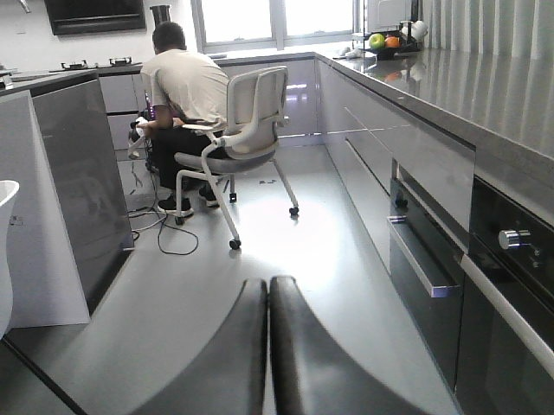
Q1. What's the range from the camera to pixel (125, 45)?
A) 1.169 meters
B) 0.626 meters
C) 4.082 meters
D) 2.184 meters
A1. C) 4.082 meters

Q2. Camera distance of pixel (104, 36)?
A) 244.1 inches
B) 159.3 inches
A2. B) 159.3 inches

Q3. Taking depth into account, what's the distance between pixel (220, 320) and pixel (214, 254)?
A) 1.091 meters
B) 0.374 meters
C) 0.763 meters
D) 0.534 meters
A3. D) 0.534 meters

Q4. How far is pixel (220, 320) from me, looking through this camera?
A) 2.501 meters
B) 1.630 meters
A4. B) 1.630 meters

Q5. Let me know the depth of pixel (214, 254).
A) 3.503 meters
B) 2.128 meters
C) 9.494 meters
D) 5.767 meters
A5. B) 2.128 meters

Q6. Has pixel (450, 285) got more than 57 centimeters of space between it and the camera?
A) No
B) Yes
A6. B) Yes

